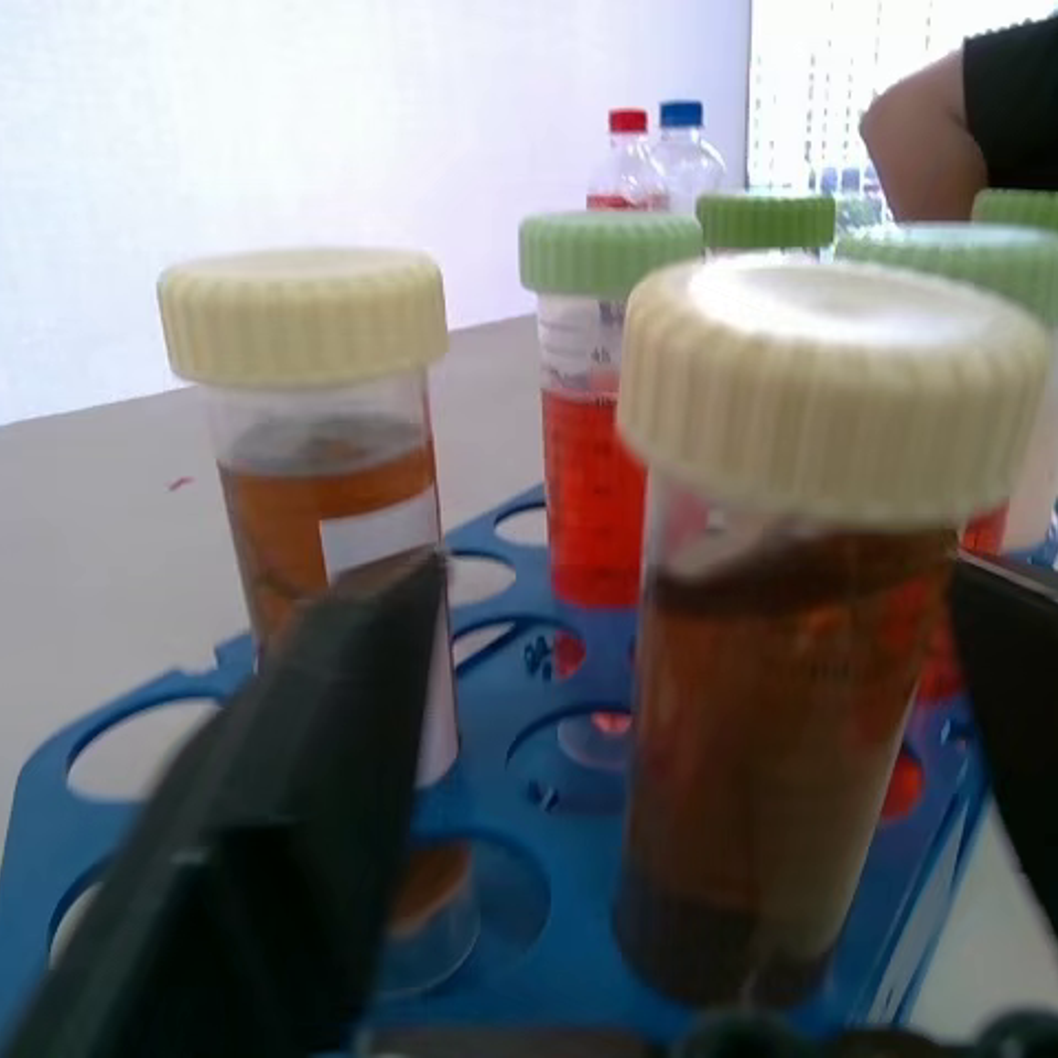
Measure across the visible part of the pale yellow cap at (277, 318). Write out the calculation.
Actual size ≈ 3.5 cm
Opposite edges: (162, 318), (444, 318)
Size in the image = 444 - 162 = 282 px
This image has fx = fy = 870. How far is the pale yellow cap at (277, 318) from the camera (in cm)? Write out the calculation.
Depth = focal length * actual size / size in the image = 870 * 3.5 / 282 = 10.8 cm
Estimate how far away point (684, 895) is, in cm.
10.2
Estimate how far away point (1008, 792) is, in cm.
8.5
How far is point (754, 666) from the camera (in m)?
0.086
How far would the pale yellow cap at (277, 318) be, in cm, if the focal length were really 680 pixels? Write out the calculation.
Depth = focal length * actual size / size in the image = 680 * 3.5 / 282 = 8.4 cm
